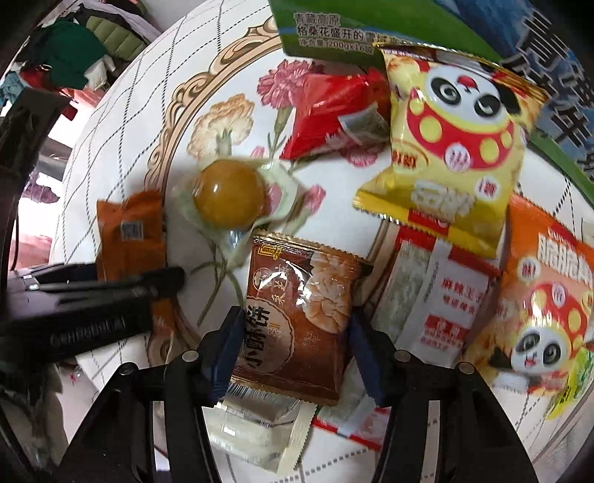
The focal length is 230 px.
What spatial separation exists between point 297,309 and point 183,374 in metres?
0.057

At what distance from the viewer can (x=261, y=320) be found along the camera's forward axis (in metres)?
0.103

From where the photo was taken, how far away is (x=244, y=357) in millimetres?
103

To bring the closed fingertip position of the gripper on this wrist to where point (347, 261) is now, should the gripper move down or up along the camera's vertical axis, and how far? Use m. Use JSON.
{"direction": "up", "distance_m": 0.033}

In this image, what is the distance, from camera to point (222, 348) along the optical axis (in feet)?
0.254

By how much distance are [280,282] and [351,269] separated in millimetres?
32

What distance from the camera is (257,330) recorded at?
10.2 centimetres

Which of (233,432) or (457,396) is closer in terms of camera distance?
(457,396)

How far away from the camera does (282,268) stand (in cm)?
10.3

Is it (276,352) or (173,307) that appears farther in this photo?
(173,307)

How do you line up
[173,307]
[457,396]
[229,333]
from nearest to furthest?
[457,396] → [229,333] → [173,307]

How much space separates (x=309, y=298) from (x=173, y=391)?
0.068m

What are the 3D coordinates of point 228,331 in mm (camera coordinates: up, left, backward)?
(-32, 27, -88)

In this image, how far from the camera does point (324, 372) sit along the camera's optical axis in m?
0.098

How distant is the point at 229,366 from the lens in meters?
0.079

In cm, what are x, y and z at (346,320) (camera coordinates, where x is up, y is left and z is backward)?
(-3.1, -2.3, -9.9)

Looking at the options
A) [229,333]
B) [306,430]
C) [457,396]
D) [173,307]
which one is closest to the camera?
[457,396]

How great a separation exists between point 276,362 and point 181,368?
0.050 m

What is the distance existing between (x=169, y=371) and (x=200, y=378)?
1.1 cm

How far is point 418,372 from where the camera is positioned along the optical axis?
0.208ft

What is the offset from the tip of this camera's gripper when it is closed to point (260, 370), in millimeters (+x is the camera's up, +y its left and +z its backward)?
(-22, 18, 26)

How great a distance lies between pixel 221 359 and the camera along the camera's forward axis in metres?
0.072

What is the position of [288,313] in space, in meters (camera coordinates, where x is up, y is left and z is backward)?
(-0.027, 0.003, -0.102)

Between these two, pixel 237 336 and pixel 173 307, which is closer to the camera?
pixel 237 336

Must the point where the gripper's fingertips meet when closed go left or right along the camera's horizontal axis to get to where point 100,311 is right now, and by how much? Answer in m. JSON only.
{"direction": "left", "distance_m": 0.094}

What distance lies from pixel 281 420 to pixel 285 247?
0.103m

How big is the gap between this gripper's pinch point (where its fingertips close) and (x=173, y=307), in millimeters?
81
